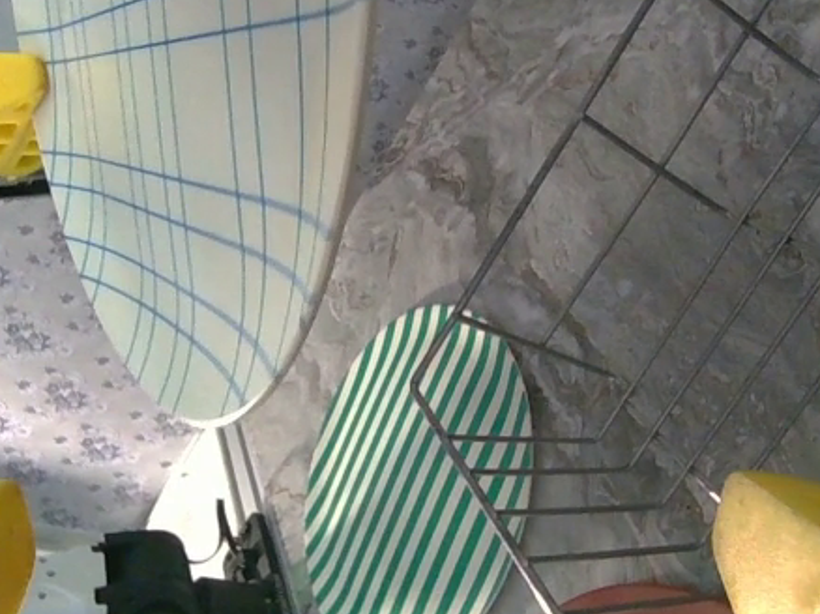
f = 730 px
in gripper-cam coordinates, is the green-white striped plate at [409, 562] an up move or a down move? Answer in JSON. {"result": "down"}
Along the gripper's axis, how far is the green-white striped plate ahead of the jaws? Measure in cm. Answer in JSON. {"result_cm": 28.1}
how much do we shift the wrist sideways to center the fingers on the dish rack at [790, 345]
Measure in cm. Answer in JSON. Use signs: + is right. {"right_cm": 19.8}
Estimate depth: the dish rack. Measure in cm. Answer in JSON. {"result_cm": 34.0}
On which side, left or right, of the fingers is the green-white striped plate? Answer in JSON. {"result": "right"}
